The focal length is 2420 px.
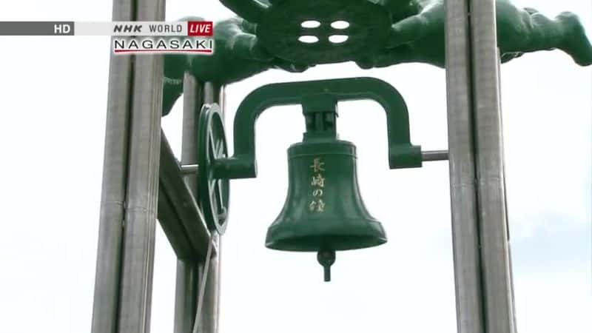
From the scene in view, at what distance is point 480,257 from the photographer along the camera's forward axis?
16203 millimetres

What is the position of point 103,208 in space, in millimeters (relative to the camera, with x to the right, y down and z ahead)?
(-1336, 290, 16750)

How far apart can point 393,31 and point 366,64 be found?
37.1 inches

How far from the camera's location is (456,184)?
54.5 ft

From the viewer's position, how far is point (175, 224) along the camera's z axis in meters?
21.9

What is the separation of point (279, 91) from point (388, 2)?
2408 mm

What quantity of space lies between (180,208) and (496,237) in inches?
223

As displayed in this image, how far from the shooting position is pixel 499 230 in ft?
53.2

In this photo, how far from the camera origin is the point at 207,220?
22250mm

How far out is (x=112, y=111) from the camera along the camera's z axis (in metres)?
17.2

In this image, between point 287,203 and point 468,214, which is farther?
point 287,203

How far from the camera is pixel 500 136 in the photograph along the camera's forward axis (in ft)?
55.1

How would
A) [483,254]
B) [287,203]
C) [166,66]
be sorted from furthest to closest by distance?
[166,66], [287,203], [483,254]

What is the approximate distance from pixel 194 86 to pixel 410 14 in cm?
322

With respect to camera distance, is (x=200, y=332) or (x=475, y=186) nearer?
(x=475, y=186)

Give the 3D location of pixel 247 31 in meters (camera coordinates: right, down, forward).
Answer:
(-0.46, -1.28, 22.98)

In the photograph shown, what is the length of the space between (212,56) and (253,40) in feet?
3.34

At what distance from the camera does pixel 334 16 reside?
18.9 m

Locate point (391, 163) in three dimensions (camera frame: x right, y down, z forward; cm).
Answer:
(76, -3, 1934)

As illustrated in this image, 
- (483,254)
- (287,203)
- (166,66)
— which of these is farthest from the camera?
(166,66)

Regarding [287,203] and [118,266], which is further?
[287,203]

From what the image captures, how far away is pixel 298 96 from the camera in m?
20.9

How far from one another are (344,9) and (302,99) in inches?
90.6
